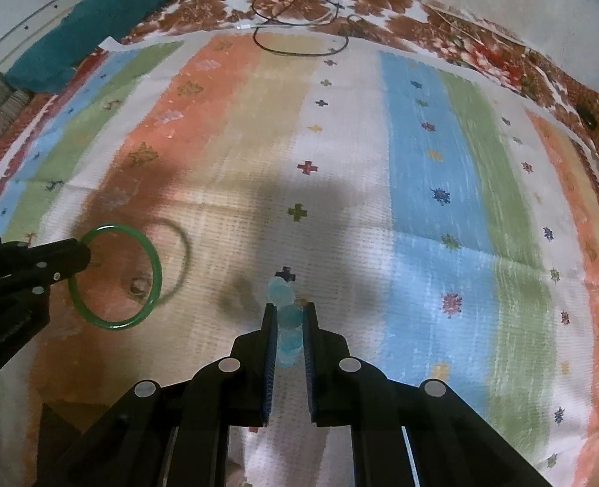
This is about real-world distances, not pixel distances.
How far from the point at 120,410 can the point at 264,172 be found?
23.5cm

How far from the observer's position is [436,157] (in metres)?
0.279

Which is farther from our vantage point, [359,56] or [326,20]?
[326,20]

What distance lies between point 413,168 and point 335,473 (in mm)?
291

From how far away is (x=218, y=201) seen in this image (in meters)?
0.240

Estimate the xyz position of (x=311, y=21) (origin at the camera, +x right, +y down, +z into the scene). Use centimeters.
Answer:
(3.0, -47.8, 44.5)

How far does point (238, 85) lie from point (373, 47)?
283 mm

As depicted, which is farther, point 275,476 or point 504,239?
point 504,239

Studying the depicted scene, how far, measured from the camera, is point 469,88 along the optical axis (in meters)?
0.375

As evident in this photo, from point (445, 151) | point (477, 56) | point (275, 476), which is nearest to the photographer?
point (275, 476)

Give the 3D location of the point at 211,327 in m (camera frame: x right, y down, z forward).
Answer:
(-0.067, 0.063, 0.193)

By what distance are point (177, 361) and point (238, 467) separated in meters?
0.094

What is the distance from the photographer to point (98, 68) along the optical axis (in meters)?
0.394

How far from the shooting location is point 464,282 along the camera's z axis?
0.211 m

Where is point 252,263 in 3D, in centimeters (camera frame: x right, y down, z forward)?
(-3.7, 1.6, 21.7)

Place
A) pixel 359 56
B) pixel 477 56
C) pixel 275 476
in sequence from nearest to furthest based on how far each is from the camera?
pixel 275 476, pixel 359 56, pixel 477 56

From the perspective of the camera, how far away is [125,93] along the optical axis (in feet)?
1.080

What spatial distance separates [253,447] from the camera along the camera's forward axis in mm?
154

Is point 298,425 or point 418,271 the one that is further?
point 418,271

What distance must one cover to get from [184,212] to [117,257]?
78 mm

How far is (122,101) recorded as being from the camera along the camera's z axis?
31.9cm

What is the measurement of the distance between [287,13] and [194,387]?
2.241 feet

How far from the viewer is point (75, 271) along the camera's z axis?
0.428 ft
